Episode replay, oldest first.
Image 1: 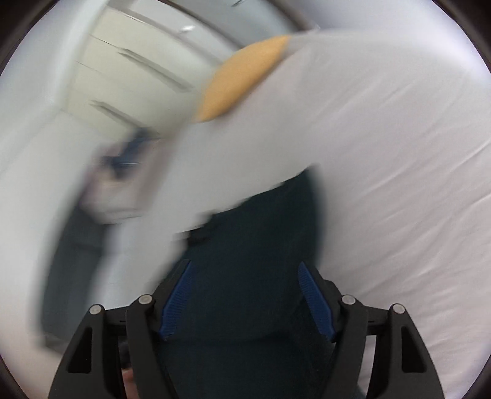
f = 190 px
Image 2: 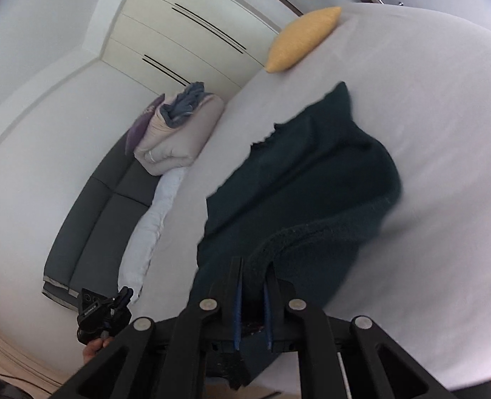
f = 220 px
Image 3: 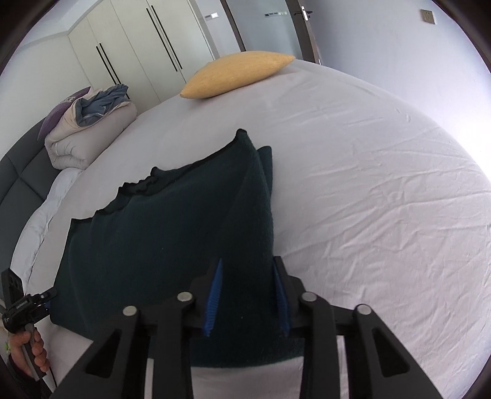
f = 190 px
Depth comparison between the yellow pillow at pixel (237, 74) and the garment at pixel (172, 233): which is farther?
Probably the yellow pillow.
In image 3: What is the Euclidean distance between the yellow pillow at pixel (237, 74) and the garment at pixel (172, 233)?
It comes to 569 mm.
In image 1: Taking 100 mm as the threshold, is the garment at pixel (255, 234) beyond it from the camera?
yes
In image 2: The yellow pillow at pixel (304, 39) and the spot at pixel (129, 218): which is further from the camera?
The spot at pixel (129, 218), by depth.
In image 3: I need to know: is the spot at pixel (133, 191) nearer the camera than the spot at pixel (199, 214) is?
no
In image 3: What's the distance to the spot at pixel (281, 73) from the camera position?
Looks like 550 mm.
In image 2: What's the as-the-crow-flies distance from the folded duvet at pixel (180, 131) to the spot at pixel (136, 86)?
1632 mm or so.
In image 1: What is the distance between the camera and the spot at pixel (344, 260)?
It's 140 mm away.
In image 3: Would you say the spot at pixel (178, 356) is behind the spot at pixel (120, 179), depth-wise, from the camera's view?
no
